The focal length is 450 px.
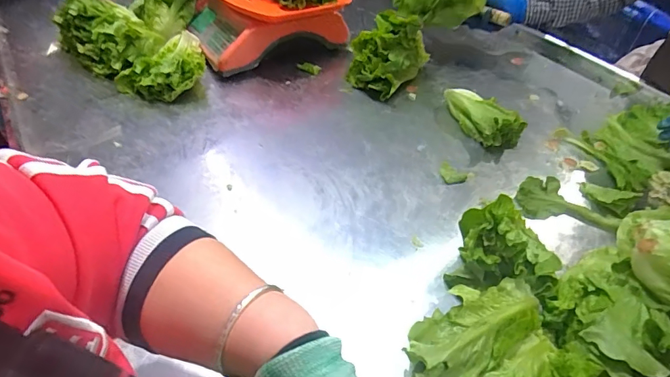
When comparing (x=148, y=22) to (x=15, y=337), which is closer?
(x=15, y=337)

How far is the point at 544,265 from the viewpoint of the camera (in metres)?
0.497

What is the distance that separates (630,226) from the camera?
0.530m

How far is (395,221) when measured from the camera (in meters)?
0.616

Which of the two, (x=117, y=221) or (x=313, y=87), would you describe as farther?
(x=313, y=87)

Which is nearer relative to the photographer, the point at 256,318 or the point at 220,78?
the point at 256,318

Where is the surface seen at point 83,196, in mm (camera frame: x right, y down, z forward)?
(-159, 5, 288)

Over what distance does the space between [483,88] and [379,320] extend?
0.610 meters

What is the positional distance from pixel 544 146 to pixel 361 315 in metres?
0.458

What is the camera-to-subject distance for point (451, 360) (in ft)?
1.332

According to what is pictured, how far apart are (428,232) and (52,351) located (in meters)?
0.471

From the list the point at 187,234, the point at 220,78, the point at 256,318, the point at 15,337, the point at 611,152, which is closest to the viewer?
the point at 15,337

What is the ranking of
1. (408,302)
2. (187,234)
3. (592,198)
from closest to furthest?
1. (187,234)
2. (408,302)
3. (592,198)

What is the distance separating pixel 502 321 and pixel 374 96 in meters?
0.532

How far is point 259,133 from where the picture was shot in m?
0.776

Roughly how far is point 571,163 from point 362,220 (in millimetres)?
384

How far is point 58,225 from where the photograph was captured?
26.0 cm

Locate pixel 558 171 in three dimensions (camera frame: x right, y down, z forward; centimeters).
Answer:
(36.1, -2.8, 72.3)

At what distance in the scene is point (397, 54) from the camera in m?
0.862

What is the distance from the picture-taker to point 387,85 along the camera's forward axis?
84.8cm

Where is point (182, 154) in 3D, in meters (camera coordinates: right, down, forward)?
(-0.245, -0.056, 0.726)

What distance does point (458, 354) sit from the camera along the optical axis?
0.412 meters

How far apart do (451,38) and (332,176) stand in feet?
1.997
